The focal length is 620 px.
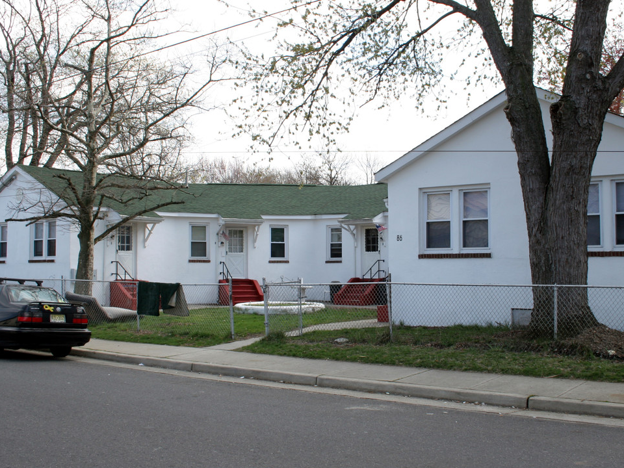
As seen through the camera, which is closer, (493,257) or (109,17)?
(493,257)

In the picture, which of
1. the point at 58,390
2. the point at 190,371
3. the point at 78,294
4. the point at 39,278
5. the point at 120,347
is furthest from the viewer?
the point at 39,278

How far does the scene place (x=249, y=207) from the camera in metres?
25.1

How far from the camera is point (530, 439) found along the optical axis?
5.94 meters

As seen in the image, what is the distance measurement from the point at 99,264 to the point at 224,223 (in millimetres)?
4634

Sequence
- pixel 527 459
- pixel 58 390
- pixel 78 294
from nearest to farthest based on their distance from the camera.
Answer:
1. pixel 527 459
2. pixel 58 390
3. pixel 78 294

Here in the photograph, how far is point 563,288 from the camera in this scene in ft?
32.9

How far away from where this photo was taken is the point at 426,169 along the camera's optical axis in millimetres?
14430

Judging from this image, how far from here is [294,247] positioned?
2461 centimetres

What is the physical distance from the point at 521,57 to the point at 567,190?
2.56 metres

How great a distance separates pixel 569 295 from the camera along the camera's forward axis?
997 cm

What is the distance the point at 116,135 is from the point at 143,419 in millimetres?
13141

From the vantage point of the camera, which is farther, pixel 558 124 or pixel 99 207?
pixel 99 207

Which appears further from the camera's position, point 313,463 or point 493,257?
point 493,257

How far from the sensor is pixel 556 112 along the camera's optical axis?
33.2 ft

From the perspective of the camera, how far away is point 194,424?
6.72 metres

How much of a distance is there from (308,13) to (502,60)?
4095mm

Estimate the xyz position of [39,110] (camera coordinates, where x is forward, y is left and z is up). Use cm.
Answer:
(1704, 724, 328)

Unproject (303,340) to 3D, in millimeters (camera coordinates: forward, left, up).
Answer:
(12354, 155, -2131)

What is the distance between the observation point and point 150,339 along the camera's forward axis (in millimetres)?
13943

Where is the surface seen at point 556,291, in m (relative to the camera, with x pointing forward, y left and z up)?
(9.79, -3.97, -0.94)

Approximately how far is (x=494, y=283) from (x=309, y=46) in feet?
21.4

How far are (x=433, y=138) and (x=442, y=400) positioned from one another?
768 centimetres
